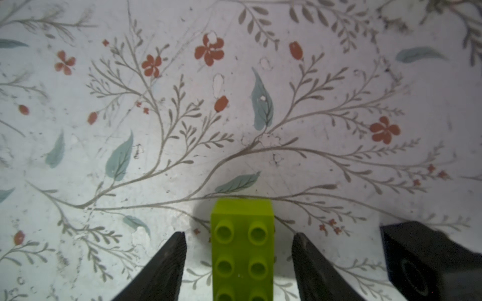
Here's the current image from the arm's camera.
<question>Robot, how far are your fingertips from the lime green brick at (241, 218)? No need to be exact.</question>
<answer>It measures 22mm.</answer>
